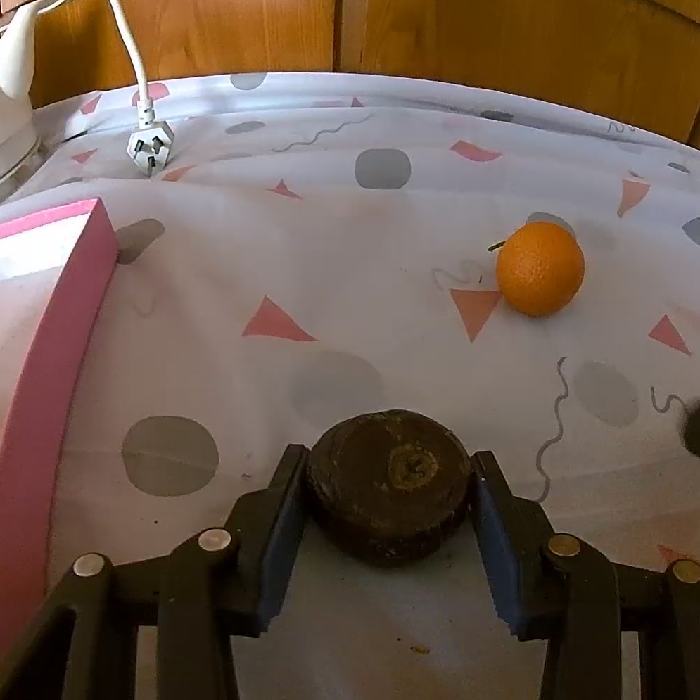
Would the camera flash's light be stronger by the time it reached the orange fruit at pixel (542, 257) than at the dark brown round fruit at pixel (385, 476)?
Answer: No.
To swap the dark brown round fruit at pixel (385, 476) and the orange fruit at pixel (542, 257), which way should someone at the camera slide the dark brown round fruit at pixel (385, 476), left or right?
Answer: Right.
To keep a tool well away from the orange fruit at pixel (542, 257), on which side of the dark brown round fruit at pixel (385, 476) should it wait, right or left in the image?
Answer: Left.
Under the rule 'ignore the dark brown round fruit at pixel (385, 476) unless it is the farther of it and the orange fruit at pixel (542, 257) from the lens', is the dark brown round fruit at pixel (385, 476) ignored?
Answer: Yes.
